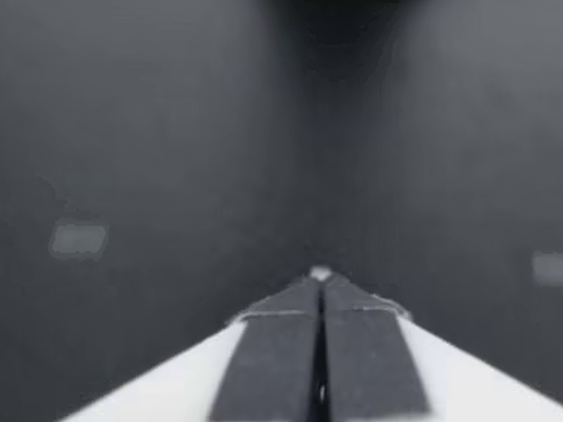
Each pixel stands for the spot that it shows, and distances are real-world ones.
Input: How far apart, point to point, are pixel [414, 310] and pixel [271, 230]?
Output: 7.8 cm or so.
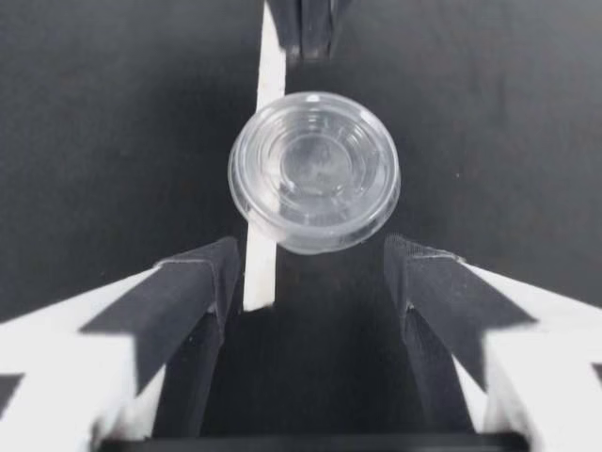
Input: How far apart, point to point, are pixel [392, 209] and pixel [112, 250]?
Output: 8.4 cm or so.
